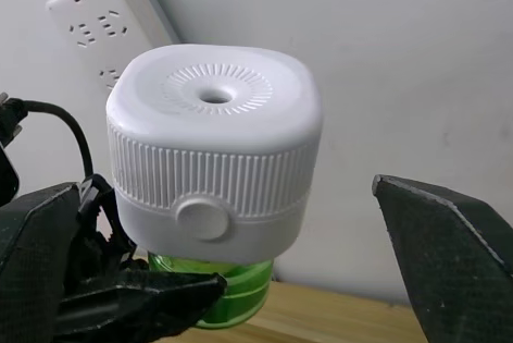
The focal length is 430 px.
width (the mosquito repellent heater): 4.7 cm
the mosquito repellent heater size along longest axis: 9.1 cm
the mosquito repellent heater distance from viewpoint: 9.1 cm
